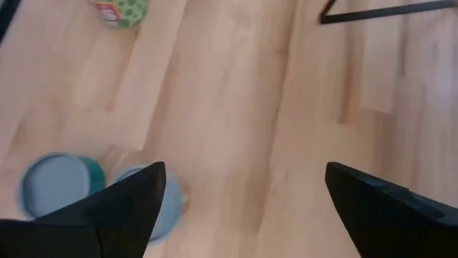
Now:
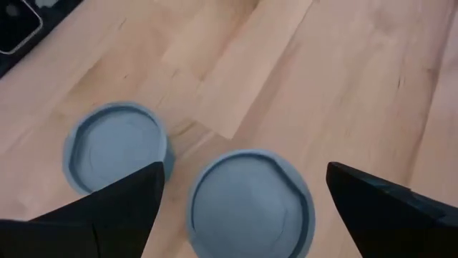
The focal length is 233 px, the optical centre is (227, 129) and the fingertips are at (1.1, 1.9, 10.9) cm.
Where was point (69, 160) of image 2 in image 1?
[23, 204]
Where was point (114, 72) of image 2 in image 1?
[39, 124]
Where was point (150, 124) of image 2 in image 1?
[74, 161]
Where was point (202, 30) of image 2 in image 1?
[98, 67]
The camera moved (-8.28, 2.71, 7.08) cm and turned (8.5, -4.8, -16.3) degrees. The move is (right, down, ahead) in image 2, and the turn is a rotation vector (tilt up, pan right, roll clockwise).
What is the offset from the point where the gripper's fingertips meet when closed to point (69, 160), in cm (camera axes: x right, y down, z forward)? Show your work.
Match in image 1: (23, 204)
Lens distortion: small
With the camera's turn undone = (23, 204) rotated by (-8.5, 4.8, 16.3) degrees = (31, 179)
Parallax in x = 31 - 69 = -38 px
Pixels from centre = 31 - 227 = -196 px
Depth = (focal length * move right - pixels from centre * move ahead) / parallax = (233 * (-8.28) - (-196) * 7.08) / (-38) = (-1929.24 - (-1387.68)) / (-38) = -541.56 / (-38) = 14.3 cm
Right of the camera: about -9.9 cm
Down from the camera: about 1.9 cm
From the fingertips = (right, down, depth) - fingertips = (-9.9, 1.9, 14.3) - (1.1, 1.9, 10.9) = (-11.0, 0.0, 3.4) cm
Between the fingers? no
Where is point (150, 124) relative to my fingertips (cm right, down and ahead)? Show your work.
Match in image 1: (74, 161)
Lens distortion: small
With the camera's turn undone = (74, 161) rotated by (-8.5, 4.8, 16.3) degrees = (91, 153)
Parallax in x = 91 - 150 = -59 px
Pixels from centre = 91 - 227 = -136 px
Depth = (focal length * move right - pixels from centre * move ahead) / parallax = (233 * (-8.28) - (-136) * 7.08) / (-59) = (-1929.24 - (-962.88)) / (-59) = -966.36 / (-59) = 16.4 cm
Right of the camera = (x - centre x) * depth / focal length = (150 - 227) * 16.4 / 233 = -5.4 cm
Down from the camera = (y - centre y) * depth / focal length = (124 - 129) * 16.4 / 233 = -0.4 cm
From the fingertips = (right, down, depth) - fingertips = (-5.4, -0.4, 16.4) - (1.1, 1.9, 10.9) = (-6.5, -2.3, 5.5) cm
Between the fingers? no
